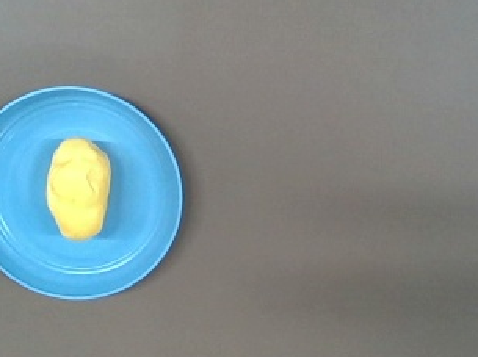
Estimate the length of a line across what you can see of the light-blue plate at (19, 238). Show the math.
True span: about 19.5 cm
Edge pixels: (73, 86), (73, 298)
Span in pixels = 298 - 86 = 212 px
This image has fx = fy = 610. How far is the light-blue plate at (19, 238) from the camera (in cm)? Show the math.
Depth = focal length * true span / span in pixels = 610 * 19.5 / 212 = 56.1 cm
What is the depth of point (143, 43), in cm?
54.8
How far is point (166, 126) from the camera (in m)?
0.559
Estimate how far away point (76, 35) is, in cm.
54.7
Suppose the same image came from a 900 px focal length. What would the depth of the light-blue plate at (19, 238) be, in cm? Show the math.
Depth = focal length * true span / span in pixels = 900 * 19.5 / 212 = 82.8 cm
